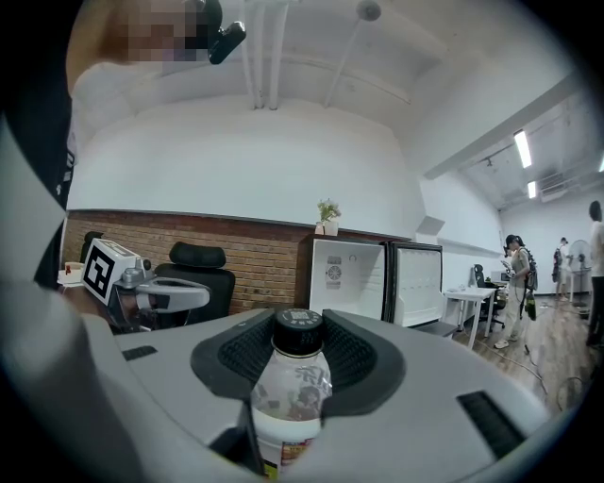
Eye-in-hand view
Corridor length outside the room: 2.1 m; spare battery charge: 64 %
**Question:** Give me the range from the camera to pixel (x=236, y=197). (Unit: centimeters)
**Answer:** 109.6 cm

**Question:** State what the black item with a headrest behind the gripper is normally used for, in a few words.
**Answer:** Sitting at a desk

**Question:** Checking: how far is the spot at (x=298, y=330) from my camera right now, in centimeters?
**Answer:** 8.4 cm

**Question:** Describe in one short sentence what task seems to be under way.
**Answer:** A gripper is holding a bottle near an open small fridge.

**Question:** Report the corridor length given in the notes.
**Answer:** 2.1 m

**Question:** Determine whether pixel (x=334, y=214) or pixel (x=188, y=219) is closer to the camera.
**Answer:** pixel (x=334, y=214)

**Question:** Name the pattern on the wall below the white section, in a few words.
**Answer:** Brick pattern

